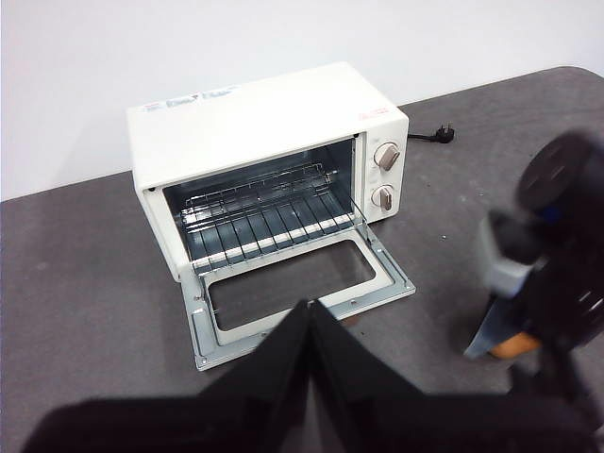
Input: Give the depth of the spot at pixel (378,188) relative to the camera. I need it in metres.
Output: Approx. 0.637 metres
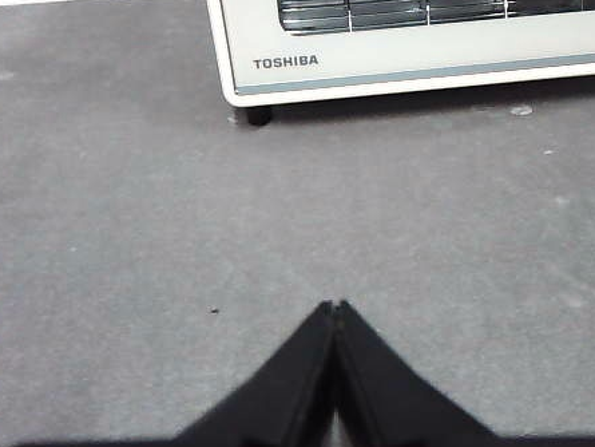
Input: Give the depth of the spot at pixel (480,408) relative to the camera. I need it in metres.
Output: Approx. 0.236 metres
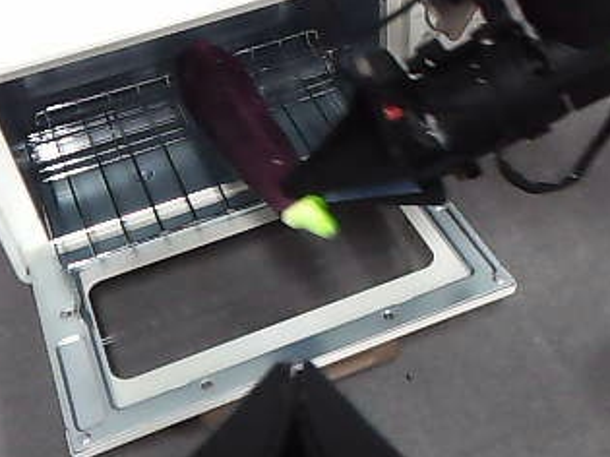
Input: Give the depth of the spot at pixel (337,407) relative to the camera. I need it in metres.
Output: Approx. 0.111 metres
